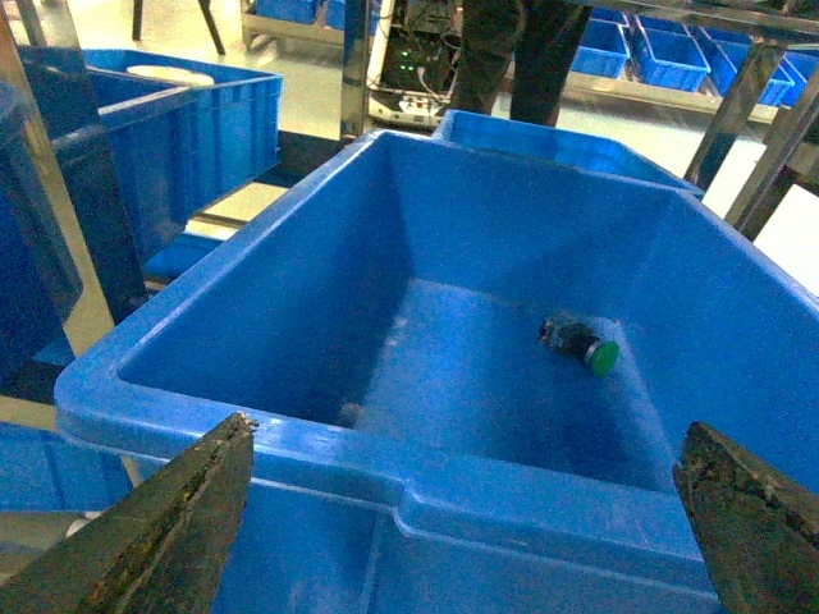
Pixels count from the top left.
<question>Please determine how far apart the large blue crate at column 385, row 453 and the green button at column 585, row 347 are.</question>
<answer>They're about 399 mm apart.</answer>
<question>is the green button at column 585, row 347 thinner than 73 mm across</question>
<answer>Yes</answer>
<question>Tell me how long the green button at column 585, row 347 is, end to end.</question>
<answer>around 80 mm</answer>
